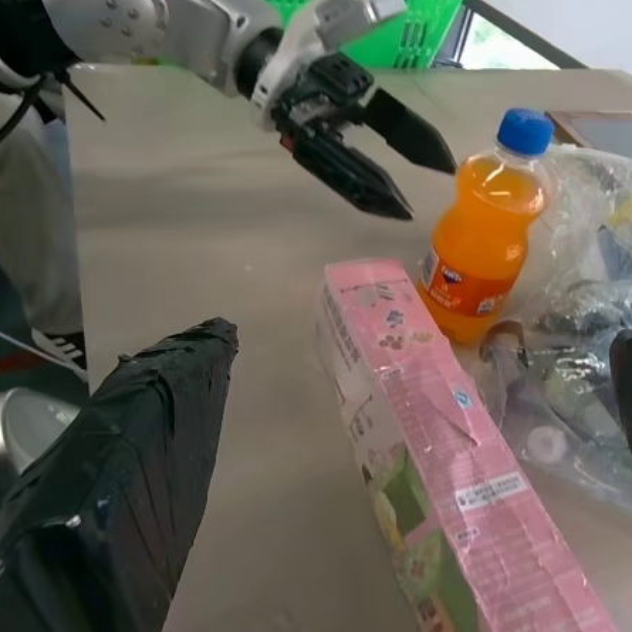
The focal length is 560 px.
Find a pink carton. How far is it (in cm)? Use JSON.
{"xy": [449, 492], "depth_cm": 23.3}
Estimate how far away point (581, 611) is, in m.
0.207
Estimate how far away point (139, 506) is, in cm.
6.4
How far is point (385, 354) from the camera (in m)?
0.278
